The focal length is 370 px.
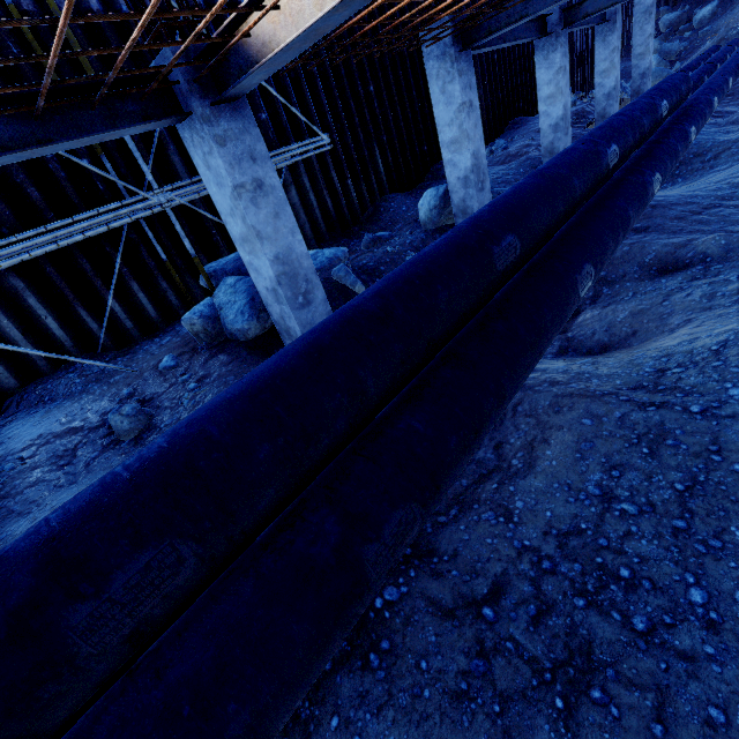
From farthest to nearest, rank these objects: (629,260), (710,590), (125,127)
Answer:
(629,260), (125,127), (710,590)

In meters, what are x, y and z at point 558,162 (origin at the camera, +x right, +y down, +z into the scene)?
(2.15, -2.36, 4.21)

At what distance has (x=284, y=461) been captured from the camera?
5.95ft

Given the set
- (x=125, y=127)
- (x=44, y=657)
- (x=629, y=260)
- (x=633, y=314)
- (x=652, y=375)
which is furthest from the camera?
(x=629, y=260)

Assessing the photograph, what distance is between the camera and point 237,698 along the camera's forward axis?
58.2 inches

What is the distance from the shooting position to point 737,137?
36.4ft

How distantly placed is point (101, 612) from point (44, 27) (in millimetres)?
8896

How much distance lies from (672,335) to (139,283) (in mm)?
9022

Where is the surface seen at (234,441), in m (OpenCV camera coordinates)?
(-0.62, 0.33, 1.71)

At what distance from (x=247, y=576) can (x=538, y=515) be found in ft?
6.93

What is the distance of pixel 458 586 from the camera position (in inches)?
96.8

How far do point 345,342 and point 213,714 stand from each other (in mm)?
1727

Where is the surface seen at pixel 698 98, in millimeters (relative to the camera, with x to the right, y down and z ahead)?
(7536, -6212, 8477)

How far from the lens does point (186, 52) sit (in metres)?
3.53

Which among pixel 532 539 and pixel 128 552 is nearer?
pixel 128 552

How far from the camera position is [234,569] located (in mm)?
1835

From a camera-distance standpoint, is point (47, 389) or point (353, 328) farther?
point (47, 389)

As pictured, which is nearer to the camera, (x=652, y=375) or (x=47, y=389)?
(x=652, y=375)

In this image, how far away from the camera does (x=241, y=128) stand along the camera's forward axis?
158 inches

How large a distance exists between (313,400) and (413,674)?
67.0 inches

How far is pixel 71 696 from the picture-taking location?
1.32 metres

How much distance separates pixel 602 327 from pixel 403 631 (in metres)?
5.75

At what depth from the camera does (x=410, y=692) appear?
2.08m
